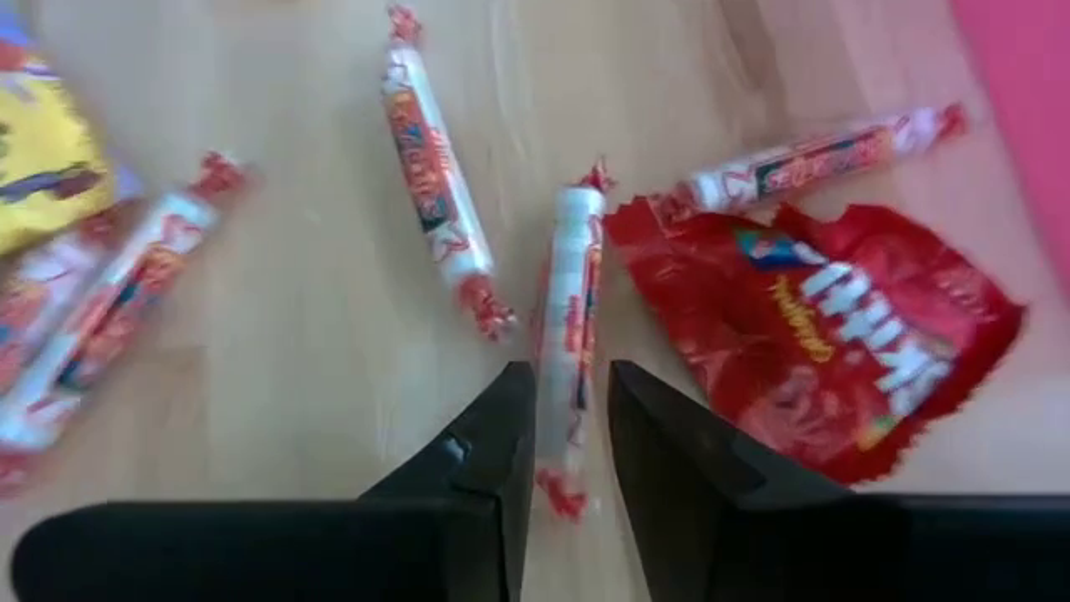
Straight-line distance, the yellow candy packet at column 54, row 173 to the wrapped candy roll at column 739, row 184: 158 mm.
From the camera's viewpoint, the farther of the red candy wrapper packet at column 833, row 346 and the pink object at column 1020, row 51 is the pink object.
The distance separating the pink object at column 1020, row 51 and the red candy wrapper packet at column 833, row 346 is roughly 101 mm.
